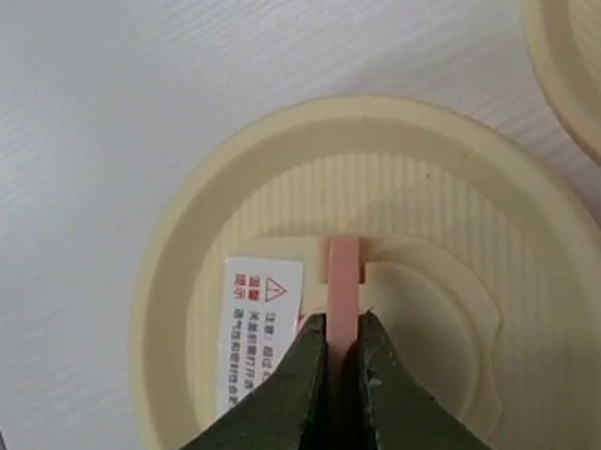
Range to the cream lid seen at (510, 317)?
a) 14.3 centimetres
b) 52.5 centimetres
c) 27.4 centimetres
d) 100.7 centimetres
a
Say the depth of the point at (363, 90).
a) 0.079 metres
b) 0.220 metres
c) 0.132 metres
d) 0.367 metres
b
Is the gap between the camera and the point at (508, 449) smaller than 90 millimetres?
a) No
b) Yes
a
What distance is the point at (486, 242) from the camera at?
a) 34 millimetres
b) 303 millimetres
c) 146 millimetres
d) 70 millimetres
c
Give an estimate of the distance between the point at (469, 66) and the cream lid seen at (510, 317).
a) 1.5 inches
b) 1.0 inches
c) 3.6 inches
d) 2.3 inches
c
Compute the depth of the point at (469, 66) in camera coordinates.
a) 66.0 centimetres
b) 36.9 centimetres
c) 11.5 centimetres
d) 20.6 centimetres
d
